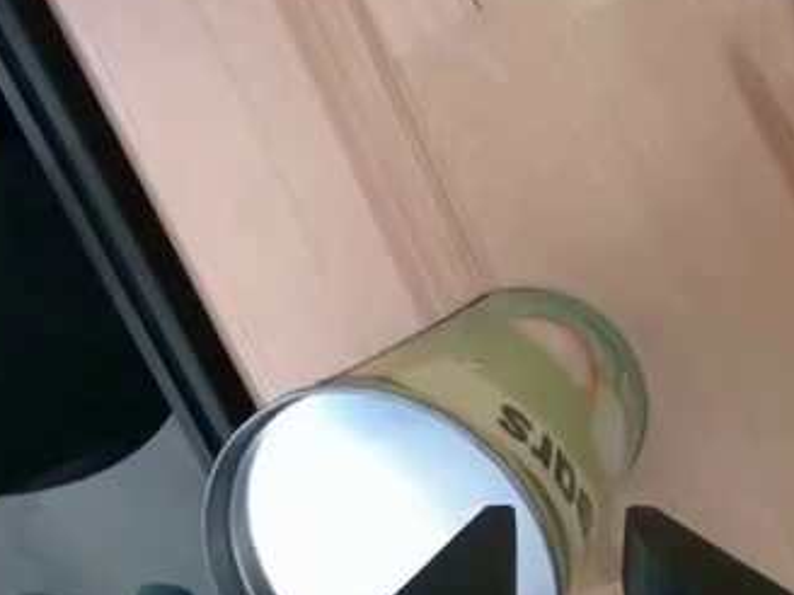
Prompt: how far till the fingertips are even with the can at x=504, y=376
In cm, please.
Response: 4.2 cm

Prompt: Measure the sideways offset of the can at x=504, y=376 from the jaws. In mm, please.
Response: 11 mm to the left

